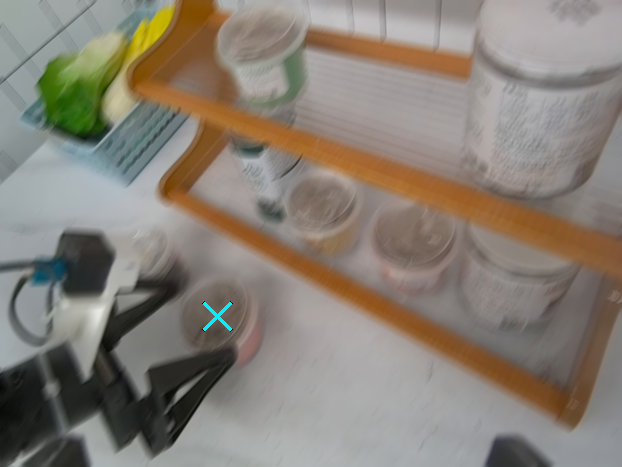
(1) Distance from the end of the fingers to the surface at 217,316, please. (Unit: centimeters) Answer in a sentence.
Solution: The straight-line distance between the gripper tips and the surface at 217,316 is 31.3 cm.
